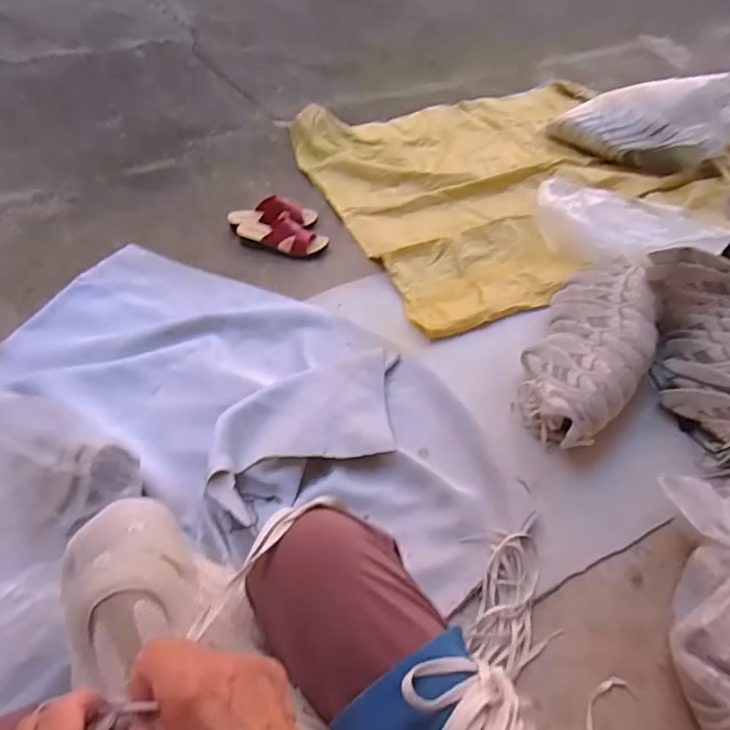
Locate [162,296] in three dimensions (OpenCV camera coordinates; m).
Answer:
(-0.451, -0.152, 1.205)

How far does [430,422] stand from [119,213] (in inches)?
42.63

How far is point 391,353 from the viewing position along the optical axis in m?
1.141

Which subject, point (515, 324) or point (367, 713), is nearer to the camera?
point (367, 713)

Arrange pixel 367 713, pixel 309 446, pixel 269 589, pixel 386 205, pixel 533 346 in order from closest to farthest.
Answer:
pixel 367 713, pixel 269 589, pixel 309 446, pixel 533 346, pixel 386 205

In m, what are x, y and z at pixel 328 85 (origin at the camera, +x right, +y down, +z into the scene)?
(-0.155, -1.189, 2.309)

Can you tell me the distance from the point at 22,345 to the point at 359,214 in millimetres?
888

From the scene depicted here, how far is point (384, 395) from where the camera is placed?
3.459 ft

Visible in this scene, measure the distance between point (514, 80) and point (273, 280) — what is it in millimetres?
1889

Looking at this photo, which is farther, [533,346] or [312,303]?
[312,303]

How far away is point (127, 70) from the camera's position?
2439 mm

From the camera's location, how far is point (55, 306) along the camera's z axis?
1150mm

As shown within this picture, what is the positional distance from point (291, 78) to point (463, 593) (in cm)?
218.4

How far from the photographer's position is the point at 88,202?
1.531m

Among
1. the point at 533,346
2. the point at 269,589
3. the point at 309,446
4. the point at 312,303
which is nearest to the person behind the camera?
the point at 269,589

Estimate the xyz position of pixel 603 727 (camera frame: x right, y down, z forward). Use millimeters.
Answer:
(321, 488, 728)

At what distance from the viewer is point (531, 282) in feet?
4.308

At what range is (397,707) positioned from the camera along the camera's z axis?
34.5 centimetres

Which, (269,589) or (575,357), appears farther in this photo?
(575,357)

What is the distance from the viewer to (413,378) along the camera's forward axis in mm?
1095

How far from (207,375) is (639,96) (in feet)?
5.352

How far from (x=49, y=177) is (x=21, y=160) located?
0.137 m

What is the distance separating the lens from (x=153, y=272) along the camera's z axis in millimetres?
1260
